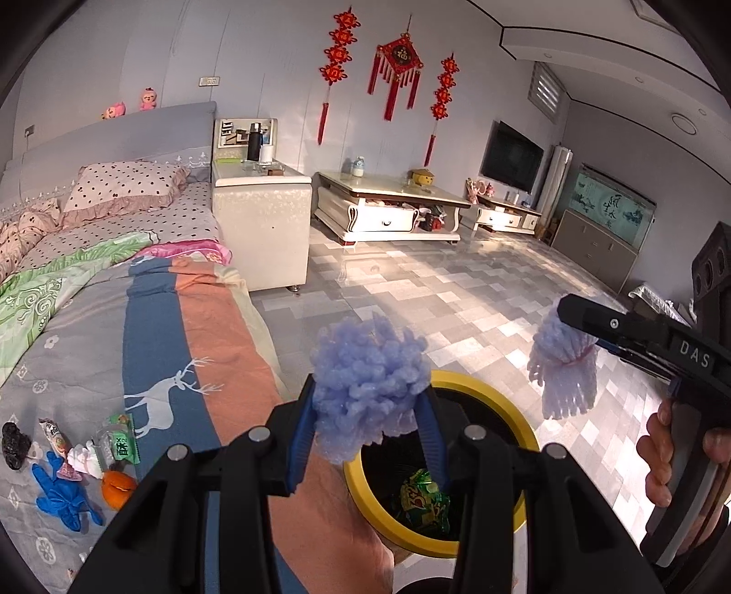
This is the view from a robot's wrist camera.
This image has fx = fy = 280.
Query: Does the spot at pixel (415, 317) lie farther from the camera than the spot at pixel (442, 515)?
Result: yes
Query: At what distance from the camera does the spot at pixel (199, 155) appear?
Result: roughly 5 ft
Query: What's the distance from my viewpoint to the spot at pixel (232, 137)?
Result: roughly 5 ft
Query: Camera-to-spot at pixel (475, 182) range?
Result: roughly 11 ft
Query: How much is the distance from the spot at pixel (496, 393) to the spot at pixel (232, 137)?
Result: roughly 7 ft
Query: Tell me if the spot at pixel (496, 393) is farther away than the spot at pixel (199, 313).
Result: no
